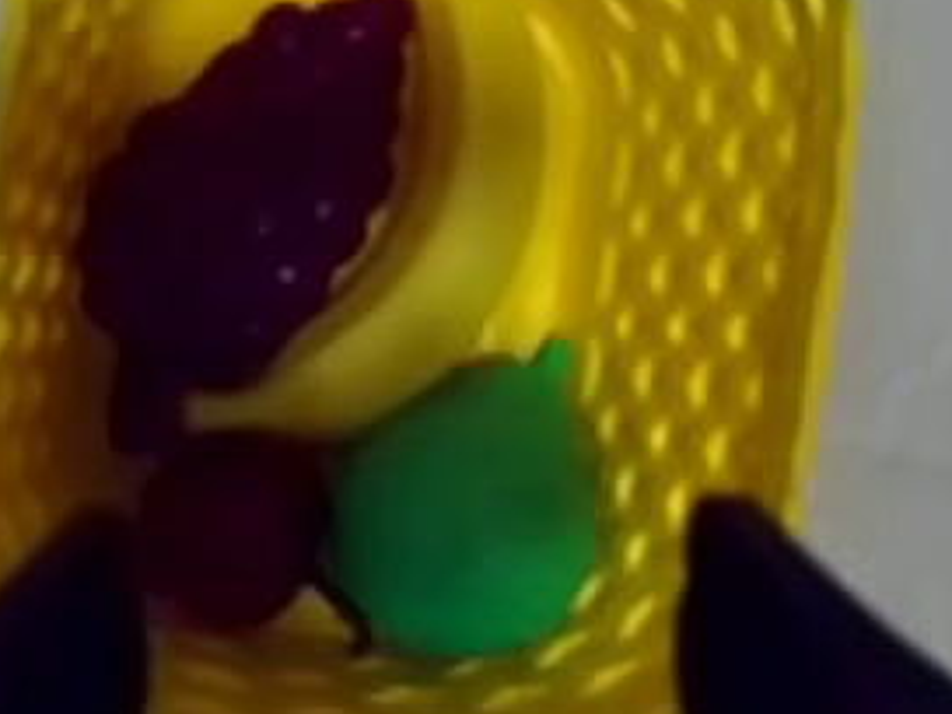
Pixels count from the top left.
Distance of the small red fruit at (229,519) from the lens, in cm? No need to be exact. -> About 30 centimetres.
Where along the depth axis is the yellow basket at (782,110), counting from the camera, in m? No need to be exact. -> About 0.31 metres.
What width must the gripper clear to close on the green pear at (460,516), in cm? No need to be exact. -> 7 centimetres
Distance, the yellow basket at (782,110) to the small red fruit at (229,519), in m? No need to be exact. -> approx 0.16 metres
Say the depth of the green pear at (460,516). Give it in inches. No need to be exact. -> Approximately 12 inches.
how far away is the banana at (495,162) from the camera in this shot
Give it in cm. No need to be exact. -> It's about 34 centimetres away.
